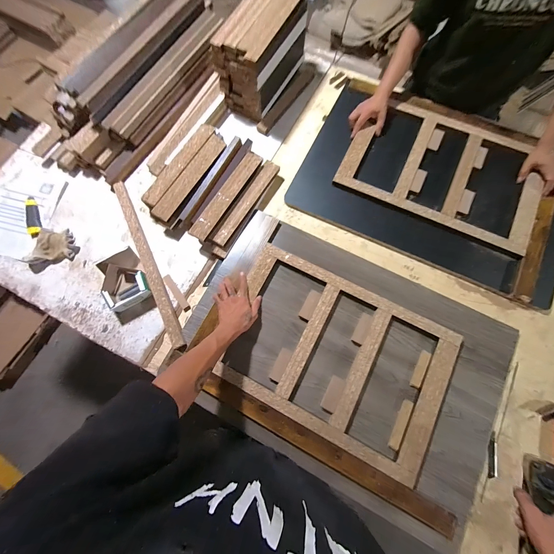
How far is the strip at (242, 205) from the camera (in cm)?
76.2
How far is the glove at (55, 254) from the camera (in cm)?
74.7
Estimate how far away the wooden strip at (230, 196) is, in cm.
74.3
